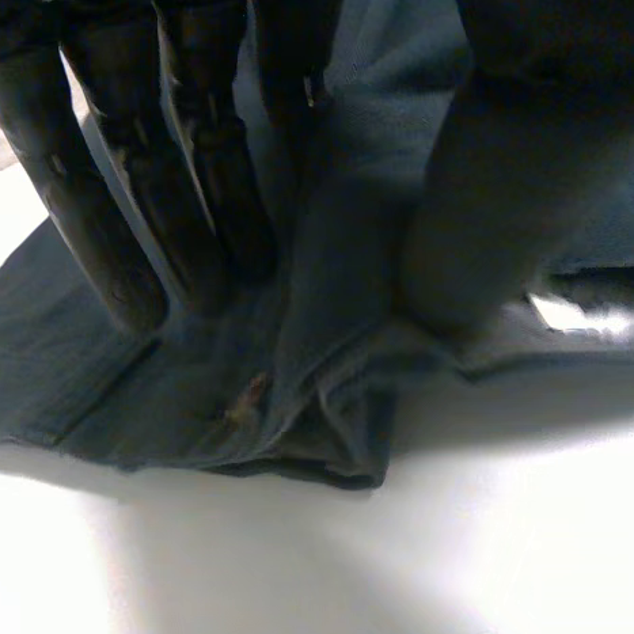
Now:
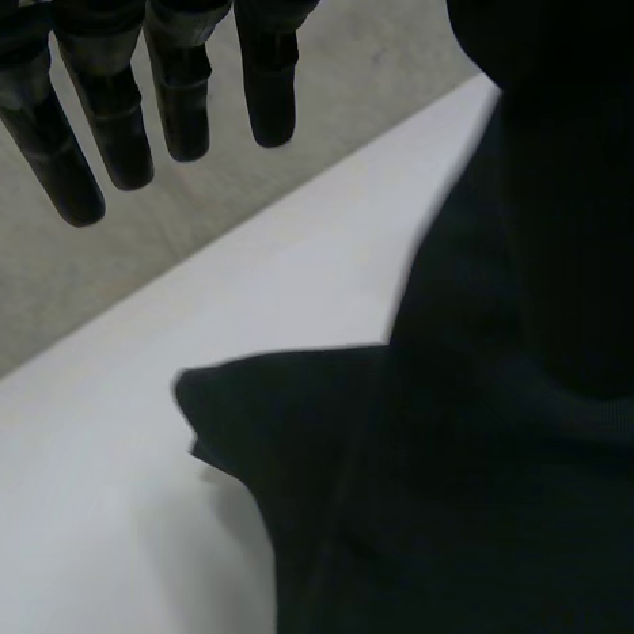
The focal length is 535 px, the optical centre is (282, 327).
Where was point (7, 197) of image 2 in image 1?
out of view
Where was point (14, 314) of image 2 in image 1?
out of view
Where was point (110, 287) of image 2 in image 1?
out of view
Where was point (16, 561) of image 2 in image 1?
out of view
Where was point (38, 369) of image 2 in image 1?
out of view
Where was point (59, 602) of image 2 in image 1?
out of view
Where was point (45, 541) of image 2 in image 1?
out of view
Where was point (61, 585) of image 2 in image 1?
out of view
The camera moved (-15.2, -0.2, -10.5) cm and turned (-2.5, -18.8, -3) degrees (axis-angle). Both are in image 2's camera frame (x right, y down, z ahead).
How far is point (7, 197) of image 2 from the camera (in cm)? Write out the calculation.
Match in image 1: out of view, so can't triangulate
Estimated depth ≈ 60.5 cm
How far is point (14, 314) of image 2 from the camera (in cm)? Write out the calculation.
Match in image 1: out of view, so can't triangulate
Estimated depth ≈ 64.0 cm
